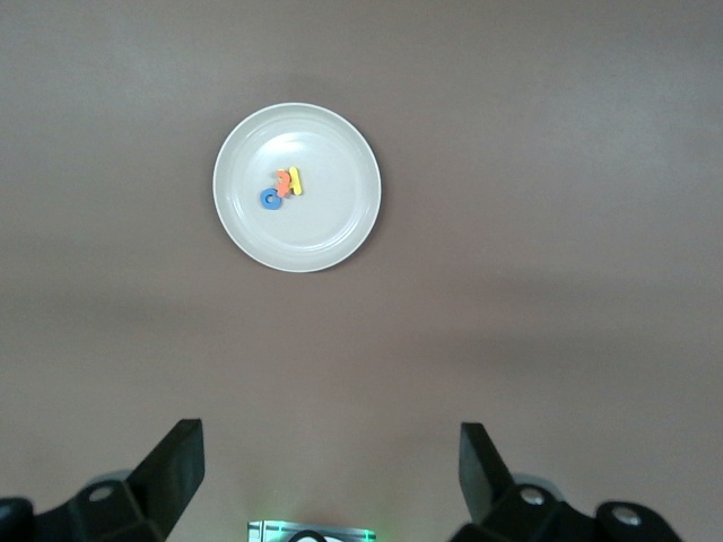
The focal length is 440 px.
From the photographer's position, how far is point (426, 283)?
57.2 centimetres

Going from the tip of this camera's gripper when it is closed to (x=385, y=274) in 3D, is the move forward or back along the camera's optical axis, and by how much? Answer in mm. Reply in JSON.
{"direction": "forward", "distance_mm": 405}

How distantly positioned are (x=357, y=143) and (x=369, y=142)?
0.93 inches

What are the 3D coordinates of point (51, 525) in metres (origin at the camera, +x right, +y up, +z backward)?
(-0.073, -0.059, -0.101)

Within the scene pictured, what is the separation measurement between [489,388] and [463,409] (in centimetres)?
4.7

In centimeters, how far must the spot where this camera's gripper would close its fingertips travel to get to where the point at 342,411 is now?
47.7

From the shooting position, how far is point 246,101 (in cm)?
51.6

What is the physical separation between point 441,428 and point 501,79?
46.9 centimetres

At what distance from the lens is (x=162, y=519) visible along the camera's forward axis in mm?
119

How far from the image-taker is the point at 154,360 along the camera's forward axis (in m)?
0.601

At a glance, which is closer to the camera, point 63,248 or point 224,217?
point 224,217

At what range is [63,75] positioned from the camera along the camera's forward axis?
0.508m

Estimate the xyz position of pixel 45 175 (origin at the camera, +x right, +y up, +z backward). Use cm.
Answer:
(-39.6, 12.1, -53.8)

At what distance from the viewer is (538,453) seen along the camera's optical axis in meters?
0.637

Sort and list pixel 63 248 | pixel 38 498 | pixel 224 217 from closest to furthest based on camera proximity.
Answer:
1. pixel 224 217
2. pixel 63 248
3. pixel 38 498

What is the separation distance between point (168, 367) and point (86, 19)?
17.19 inches

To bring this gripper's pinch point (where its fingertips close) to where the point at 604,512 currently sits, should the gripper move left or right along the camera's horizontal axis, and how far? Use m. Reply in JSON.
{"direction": "right", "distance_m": 0.065}

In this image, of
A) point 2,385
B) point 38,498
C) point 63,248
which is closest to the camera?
point 63,248

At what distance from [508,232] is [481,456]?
18.49 inches

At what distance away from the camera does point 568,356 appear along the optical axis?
0.598 m

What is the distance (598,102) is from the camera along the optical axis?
0.516 m

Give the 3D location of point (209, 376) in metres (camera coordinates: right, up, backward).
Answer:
(-0.216, -0.145, -0.607)

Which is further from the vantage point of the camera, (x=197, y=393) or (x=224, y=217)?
(x=197, y=393)

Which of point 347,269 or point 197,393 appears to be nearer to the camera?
point 347,269

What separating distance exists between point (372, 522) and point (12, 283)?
24.09 inches

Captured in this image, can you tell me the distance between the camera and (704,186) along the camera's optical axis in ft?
1.773

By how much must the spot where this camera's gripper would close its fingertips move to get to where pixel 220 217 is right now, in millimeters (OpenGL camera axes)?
(-161, 126, -358)
